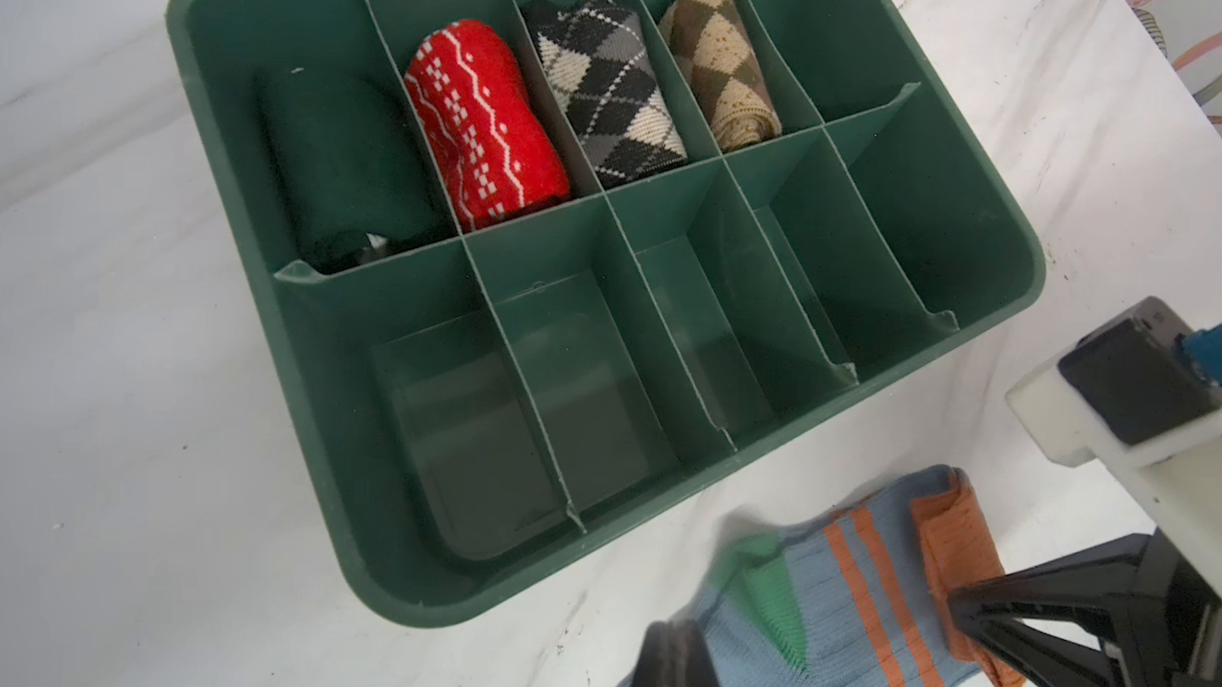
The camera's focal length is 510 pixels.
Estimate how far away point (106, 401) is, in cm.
21.0
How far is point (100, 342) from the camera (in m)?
0.215
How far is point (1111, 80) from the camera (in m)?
0.438
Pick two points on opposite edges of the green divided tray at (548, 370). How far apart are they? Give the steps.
Physical size ≈ 30.4 cm
Opposite edges: (260, 316), (946, 93)
Size in the image = sqrt((946 - 260)^2 + (316 - 93)^2) = 721 px
